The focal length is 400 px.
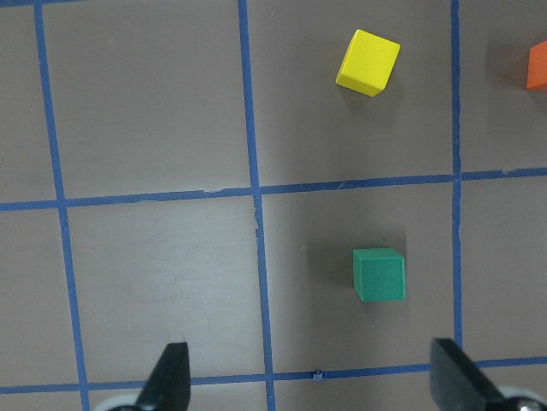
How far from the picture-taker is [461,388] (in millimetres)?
120

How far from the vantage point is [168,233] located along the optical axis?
489mm

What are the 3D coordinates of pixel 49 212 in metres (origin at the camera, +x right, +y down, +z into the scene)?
(-0.278, 0.007, 0.488)

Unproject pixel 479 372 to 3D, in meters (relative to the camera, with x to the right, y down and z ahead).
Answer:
(0.061, 0.050, 0.118)

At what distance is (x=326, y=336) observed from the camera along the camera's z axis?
1.640ft

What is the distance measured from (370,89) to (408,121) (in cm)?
7.1

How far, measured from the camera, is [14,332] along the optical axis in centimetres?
50.5

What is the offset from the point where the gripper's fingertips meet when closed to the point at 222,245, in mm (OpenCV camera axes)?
(-78, -10, 329)

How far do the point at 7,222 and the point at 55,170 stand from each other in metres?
0.091

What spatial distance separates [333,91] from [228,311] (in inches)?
11.72

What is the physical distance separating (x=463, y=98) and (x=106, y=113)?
424mm

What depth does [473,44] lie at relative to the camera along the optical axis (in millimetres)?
459

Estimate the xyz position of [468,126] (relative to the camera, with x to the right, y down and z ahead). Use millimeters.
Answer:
(229, -96, 469)

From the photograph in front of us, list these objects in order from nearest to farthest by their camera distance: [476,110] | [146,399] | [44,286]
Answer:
[146,399], [476,110], [44,286]

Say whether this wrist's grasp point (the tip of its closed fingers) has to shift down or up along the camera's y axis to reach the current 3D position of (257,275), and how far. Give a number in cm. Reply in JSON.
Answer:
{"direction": "down", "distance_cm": 2.7}

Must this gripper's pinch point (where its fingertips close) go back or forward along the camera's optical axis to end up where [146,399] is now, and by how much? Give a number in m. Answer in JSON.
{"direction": "back", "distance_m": 0.049}

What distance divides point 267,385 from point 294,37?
430mm

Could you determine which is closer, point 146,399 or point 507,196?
point 146,399

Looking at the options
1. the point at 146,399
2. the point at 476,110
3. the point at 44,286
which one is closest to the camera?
the point at 146,399

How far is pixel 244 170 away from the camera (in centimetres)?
47.9

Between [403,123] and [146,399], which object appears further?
[403,123]

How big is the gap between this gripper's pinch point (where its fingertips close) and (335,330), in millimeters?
358

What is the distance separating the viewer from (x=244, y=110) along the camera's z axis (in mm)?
471

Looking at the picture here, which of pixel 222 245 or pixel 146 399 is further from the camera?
pixel 222 245

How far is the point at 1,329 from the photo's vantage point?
505mm

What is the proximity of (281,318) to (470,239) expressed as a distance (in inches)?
9.91

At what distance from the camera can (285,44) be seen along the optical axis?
46.2 centimetres
